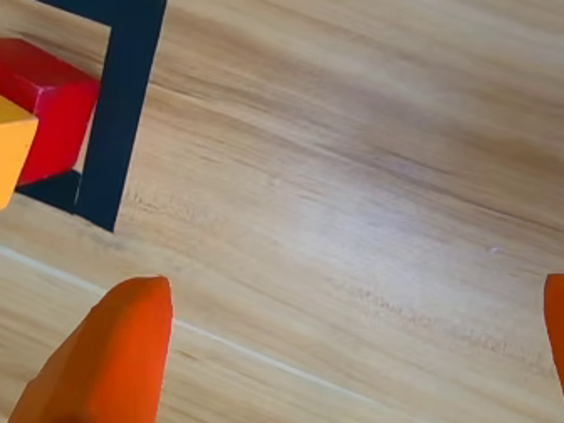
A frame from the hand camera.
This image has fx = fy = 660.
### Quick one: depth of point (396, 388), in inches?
10.7 in

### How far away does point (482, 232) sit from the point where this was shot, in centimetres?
24.8 cm

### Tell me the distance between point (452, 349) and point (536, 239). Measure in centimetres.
5.7 cm

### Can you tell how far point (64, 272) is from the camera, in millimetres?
306 mm

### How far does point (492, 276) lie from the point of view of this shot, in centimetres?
25.1 cm

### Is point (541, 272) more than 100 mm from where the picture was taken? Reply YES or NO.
YES

